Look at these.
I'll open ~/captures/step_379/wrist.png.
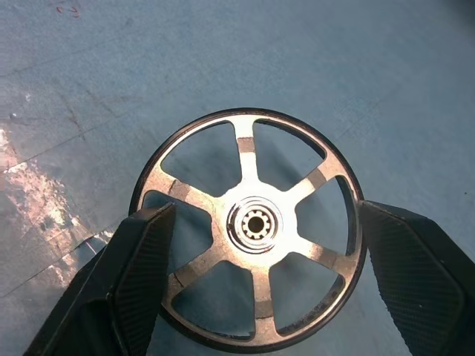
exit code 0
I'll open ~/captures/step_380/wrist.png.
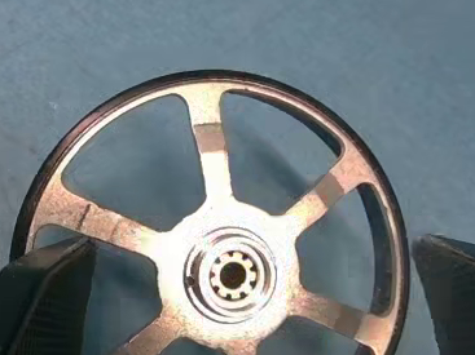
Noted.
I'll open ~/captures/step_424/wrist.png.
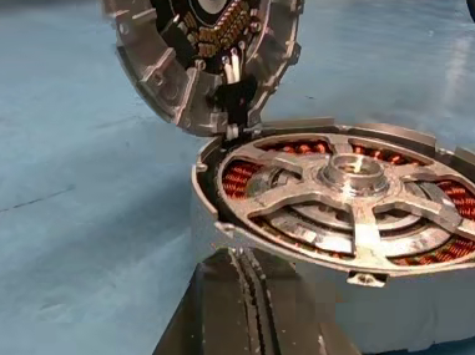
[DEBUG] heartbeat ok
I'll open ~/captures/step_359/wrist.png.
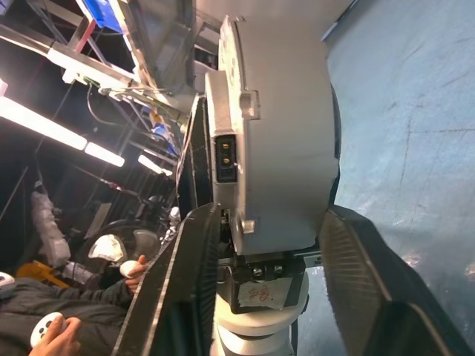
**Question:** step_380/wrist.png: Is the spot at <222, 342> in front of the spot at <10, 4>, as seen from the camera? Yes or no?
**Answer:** yes

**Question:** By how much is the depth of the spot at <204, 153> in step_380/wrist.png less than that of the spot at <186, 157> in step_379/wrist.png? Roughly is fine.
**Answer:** 4 cm

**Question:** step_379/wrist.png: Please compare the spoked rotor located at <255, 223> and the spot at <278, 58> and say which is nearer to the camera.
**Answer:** the spoked rotor located at <255, 223>

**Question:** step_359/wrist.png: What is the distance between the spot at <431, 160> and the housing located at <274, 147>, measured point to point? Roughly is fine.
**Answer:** about 20 cm

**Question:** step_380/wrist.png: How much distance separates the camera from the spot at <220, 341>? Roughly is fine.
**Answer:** about 9 cm

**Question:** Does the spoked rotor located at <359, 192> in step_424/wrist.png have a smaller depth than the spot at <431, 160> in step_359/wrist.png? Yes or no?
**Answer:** yes

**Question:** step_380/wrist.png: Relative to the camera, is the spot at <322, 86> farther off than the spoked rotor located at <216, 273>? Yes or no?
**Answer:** yes

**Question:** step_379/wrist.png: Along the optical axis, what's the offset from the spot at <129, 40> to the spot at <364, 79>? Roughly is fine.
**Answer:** about 6 cm

